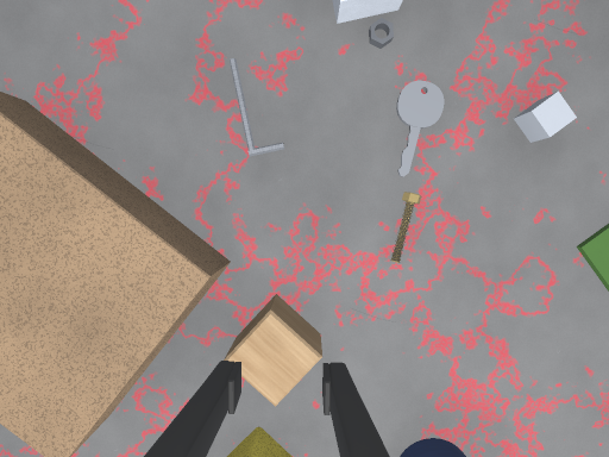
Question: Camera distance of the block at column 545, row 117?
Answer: 20.2 centimeters

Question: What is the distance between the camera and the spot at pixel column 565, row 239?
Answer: 22.4 centimeters

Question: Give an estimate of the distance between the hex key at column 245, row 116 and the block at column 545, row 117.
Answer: 16.8 centimeters

